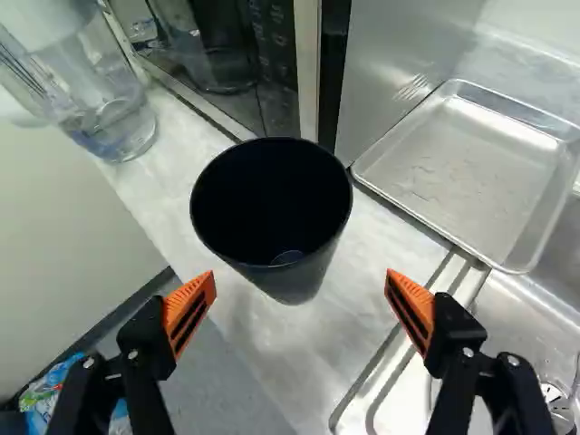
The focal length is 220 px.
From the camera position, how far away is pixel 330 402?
0.670 ft

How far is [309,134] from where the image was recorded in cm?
20.4

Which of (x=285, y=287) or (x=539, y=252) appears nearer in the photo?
(x=285, y=287)

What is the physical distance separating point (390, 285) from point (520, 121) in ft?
1.414

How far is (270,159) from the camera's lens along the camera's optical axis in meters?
0.149

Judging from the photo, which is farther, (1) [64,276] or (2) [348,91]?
(1) [64,276]

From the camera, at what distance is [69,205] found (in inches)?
25.82

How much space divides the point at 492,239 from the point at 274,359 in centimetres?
29.5

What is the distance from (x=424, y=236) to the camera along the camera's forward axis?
274 millimetres

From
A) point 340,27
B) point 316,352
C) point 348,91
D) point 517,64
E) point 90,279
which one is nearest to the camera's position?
point 340,27

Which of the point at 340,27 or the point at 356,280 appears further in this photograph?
the point at 356,280

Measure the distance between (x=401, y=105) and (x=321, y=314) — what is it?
1.011 ft

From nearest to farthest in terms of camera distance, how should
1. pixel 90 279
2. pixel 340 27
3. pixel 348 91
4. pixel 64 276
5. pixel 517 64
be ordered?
pixel 340 27 → pixel 348 91 → pixel 517 64 → pixel 64 276 → pixel 90 279

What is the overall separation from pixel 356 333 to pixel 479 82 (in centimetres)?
49.9

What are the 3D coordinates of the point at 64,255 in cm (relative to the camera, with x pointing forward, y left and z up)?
(73.4, 81.7, -9.5)

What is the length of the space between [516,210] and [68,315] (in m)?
1.455

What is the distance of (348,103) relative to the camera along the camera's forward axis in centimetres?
20.2

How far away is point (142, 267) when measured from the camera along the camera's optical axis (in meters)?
1.015

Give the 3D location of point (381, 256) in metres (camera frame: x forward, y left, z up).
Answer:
(0.267, -0.104, -0.035)

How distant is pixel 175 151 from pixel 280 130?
0.245m

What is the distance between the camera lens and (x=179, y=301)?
136mm

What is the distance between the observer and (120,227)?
32.28 inches

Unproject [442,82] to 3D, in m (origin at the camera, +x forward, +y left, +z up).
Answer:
(0.388, -0.266, 0.267)
